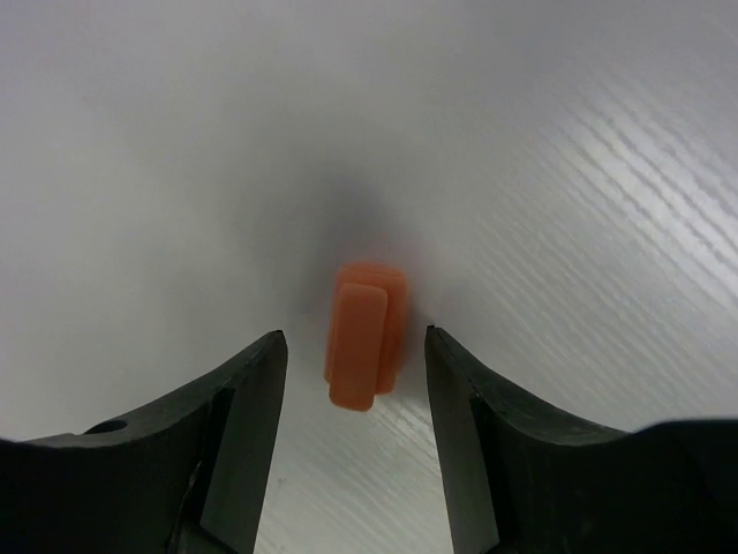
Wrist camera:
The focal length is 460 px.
The camera is separated from point (x=141, y=299) by 17 cm.
Point (x=47, y=389) appears at a camera distance of 19 cm.
Relative to the camera, point (x=569, y=264) sits at a depth of 14 cm.
Of point (x=562, y=208) and point (x=235, y=201), the more remote from the camera is point (x=235, y=201).
